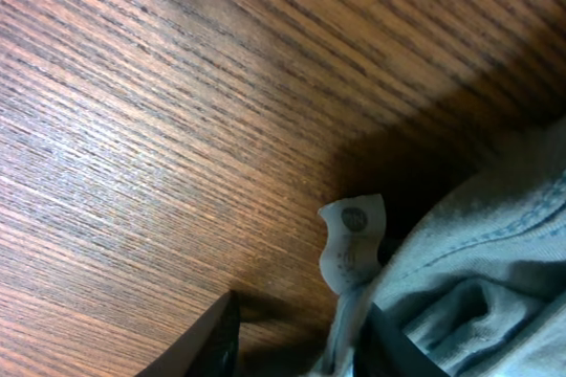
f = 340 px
If you want to line up with the small white label near x=349, y=236, is it a left or a right move? Answer in a sentence.

Pretty sure it's right.

Q: Based on the wrist camera image, which vertical direction must the end effector shift to point directly at the small white label near x=349, y=236? Tell me briefly.

Looks like up.

